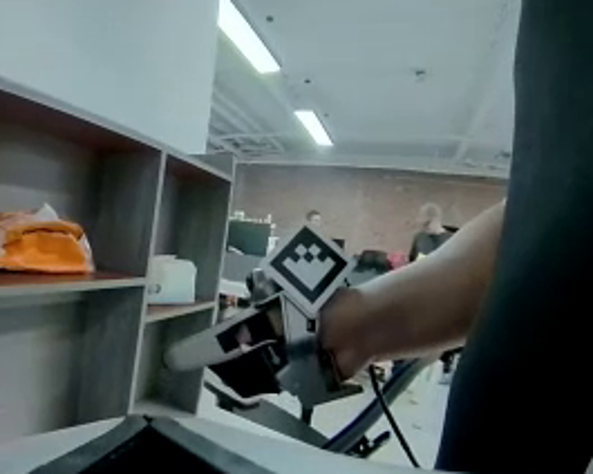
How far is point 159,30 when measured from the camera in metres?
0.64

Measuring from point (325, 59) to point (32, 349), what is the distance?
3395mm

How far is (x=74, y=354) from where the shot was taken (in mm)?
499

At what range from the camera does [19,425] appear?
38.1cm

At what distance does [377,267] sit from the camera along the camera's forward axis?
3.53 m

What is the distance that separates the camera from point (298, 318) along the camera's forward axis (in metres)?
0.30

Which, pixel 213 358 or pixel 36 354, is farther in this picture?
pixel 36 354

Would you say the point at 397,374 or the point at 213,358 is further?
the point at 397,374

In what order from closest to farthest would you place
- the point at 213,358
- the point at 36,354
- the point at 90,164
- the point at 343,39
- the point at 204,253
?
the point at 213,358
the point at 36,354
the point at 90,164
the point at 204,253
the point at 343,39

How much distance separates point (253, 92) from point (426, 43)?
1.88 m

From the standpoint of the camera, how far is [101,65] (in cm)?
49.7

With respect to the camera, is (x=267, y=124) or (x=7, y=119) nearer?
(x=7, y=119)

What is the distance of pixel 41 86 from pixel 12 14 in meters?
0.12

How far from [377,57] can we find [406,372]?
3032 millimetres

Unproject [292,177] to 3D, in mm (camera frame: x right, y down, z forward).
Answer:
(-51, -950, 5638)

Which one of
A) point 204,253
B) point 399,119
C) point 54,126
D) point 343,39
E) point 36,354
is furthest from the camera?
point 399,119

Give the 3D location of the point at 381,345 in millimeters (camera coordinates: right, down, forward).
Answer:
(82, 97, 324)

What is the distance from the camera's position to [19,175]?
36.4cm

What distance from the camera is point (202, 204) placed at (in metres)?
0.76

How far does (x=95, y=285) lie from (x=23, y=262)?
101mm

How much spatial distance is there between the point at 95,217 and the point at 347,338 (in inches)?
18.20

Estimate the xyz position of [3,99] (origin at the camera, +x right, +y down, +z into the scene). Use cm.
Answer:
(-29.4, -16.0, 25.3)

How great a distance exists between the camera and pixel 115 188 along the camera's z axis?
1.684 feet
